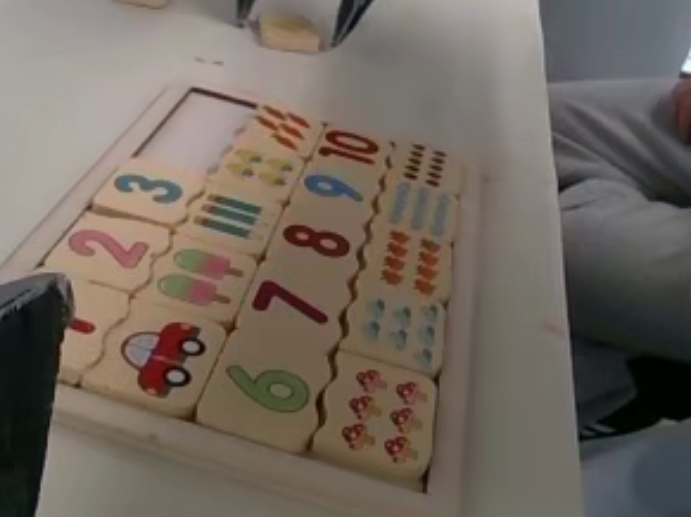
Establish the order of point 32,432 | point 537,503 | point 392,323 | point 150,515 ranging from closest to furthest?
point 32,432
point 150,515
point 537,503
point 392,323

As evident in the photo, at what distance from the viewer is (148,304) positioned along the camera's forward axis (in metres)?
0.247

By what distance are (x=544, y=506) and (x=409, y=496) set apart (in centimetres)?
3.5

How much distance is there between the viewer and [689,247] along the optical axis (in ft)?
3.132

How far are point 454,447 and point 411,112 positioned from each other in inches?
8.37

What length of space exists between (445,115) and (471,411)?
0.203m

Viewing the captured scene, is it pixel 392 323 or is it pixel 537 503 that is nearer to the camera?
pixel 537 503

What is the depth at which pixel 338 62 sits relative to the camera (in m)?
0.446

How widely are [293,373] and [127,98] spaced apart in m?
0.163

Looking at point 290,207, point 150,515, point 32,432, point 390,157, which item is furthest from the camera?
point 390,157

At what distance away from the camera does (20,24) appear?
0.389 metres

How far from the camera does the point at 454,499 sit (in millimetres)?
221

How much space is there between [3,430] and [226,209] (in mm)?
218

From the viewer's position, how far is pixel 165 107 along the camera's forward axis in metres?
0.353

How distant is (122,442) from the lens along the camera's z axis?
0.207 m

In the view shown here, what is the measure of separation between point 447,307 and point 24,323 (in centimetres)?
21.0

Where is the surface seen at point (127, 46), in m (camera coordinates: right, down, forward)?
(-0.096, -0.093, 0.398)

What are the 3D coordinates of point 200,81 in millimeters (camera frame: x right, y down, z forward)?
(-61, -74, 385)

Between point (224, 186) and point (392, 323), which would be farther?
point (224, 186)

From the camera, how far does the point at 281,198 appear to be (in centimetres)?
31.2

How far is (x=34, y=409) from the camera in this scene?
8.9 cm

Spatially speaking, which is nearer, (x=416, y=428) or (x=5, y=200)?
(x=416, y=428)

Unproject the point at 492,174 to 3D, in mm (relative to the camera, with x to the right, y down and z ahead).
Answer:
(59, -35, 380)
